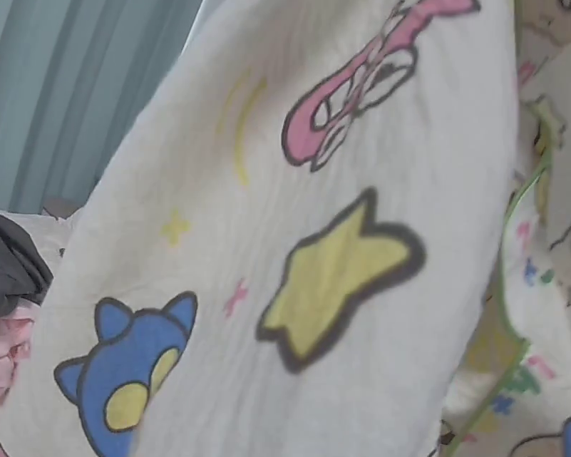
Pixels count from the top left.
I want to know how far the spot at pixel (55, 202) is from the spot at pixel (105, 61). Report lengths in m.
Around 0.63 m
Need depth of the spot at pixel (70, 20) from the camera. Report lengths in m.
Around 1.23 m
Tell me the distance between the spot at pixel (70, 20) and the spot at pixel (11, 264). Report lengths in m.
Around 1.34 m
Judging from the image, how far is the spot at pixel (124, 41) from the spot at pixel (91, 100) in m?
Around 0.29 m
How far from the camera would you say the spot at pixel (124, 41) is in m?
Around 1.43 m
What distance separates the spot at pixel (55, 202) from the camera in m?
Around 1.36 m
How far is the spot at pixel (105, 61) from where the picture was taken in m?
Around 1.40 m
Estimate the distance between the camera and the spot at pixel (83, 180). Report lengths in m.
Around 1.48 m
